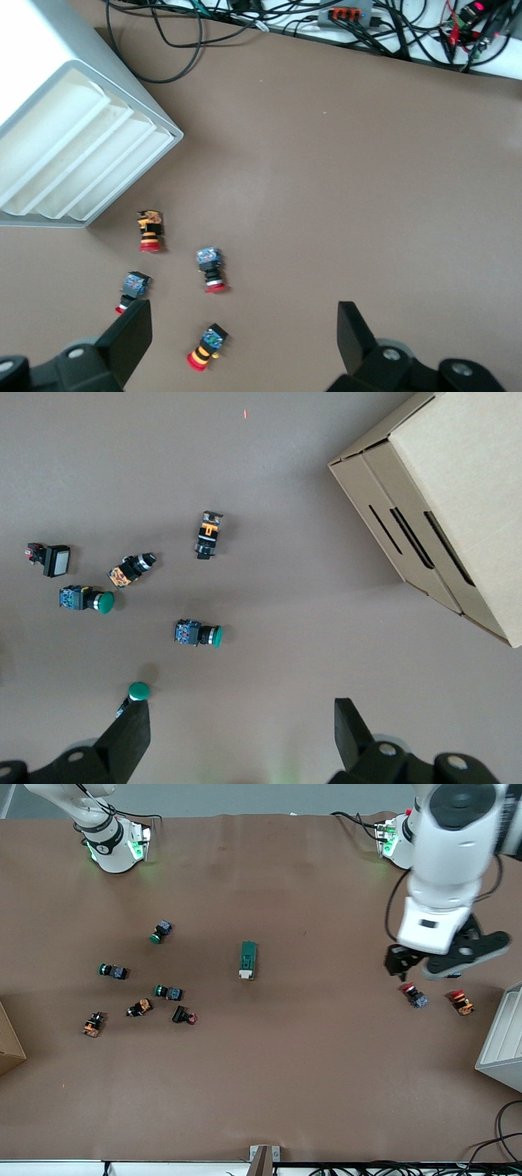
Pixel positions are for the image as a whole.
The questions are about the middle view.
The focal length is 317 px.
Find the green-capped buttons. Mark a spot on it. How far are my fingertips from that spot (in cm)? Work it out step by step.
Where the fingertips would meet: pixel (242, 704), depth ≈ 16.4 cm
Green-capped buttons: pixel (198, 633), depth ≈ 54.8 cm
Ahead = object depth − fingertip depth = 54.8 − 16.4 = 38.4 cm
Right of the fingertips ≈ -10.1 cm
Down from the fingertips ≈ 1.8 cm
Distance = √(ahead² + right² + down²) = √(38.4² + (-10.1)² + 1.8²) = 39.7 cm
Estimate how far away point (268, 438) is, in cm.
48.3
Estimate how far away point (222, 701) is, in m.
0.62
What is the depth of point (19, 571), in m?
0.54
